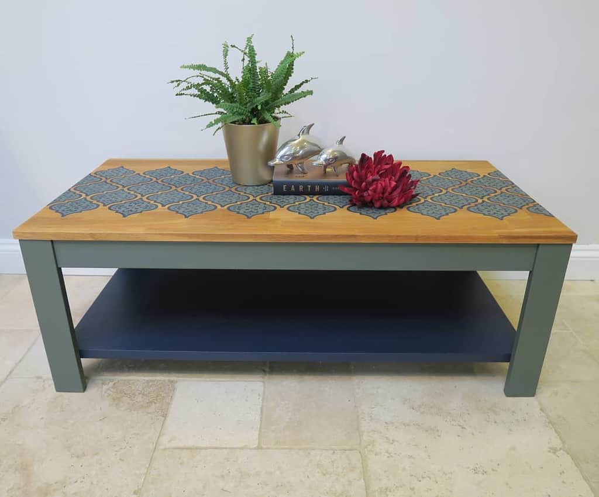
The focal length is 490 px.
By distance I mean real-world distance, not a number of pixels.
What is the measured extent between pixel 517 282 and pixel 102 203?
4.82ft

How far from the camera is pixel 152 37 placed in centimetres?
153

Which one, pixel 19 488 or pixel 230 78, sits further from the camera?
pixel 230 78

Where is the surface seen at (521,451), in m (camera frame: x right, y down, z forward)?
(0.50, 0.46, 1.11)

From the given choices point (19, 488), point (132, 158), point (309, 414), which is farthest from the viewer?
point (132, 158)

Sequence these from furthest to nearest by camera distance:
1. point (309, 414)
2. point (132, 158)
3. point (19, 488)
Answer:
point (132, 158) → point (309, 414) → point (19, 488)

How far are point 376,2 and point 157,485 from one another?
1427 millimetres

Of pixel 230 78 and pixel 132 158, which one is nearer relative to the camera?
pixel 230 78

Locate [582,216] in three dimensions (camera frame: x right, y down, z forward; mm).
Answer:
(1031, -116, 1787)

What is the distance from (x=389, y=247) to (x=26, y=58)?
1311 millimetres

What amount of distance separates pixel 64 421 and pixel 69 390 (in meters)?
0.11

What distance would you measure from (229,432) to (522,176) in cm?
130

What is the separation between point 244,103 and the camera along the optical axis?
1290 mm

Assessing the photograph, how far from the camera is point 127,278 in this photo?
5.15ft

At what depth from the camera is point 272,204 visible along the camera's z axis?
1237 mm

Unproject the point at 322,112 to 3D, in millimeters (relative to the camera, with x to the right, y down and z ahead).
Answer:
(74, -448, 1618)

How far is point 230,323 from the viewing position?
1342 millimetres

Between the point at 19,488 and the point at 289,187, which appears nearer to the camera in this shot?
the point at 19,488

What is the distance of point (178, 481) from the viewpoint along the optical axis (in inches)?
40.6

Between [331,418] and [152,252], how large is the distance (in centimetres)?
58

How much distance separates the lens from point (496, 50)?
5.08ft

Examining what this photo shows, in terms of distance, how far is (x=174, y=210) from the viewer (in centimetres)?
120

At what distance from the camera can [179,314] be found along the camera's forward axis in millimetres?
1378
